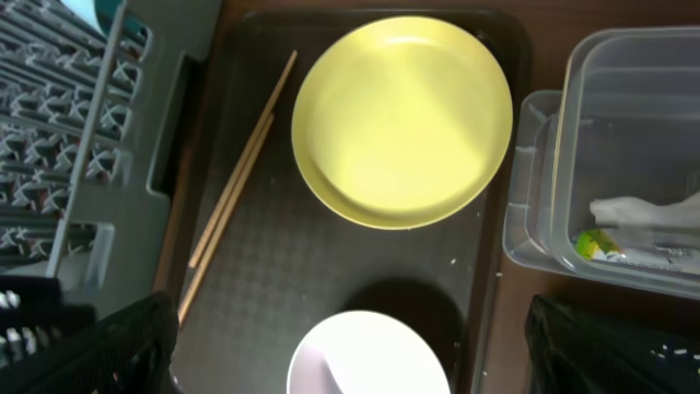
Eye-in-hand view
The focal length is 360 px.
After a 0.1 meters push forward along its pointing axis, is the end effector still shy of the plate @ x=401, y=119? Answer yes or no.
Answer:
yes
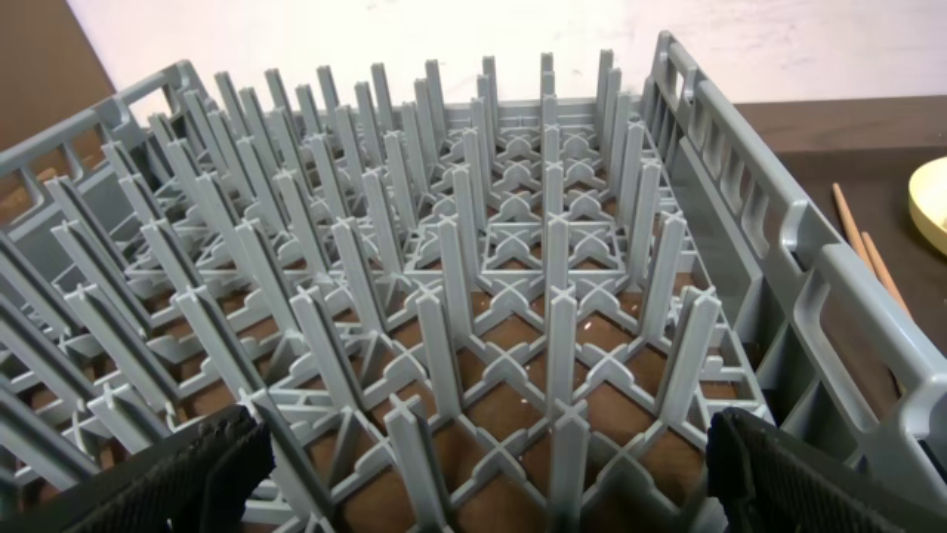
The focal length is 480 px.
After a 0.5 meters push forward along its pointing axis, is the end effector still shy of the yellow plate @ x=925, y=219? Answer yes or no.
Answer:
no
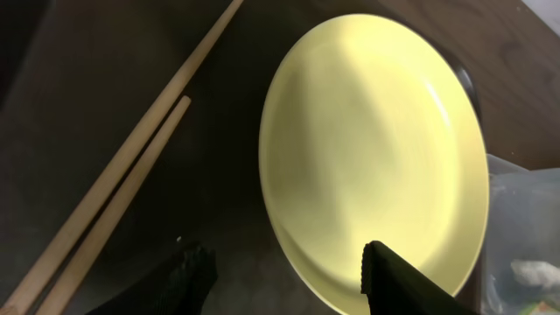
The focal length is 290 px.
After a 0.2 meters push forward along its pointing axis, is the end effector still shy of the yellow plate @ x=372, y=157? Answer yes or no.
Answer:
no
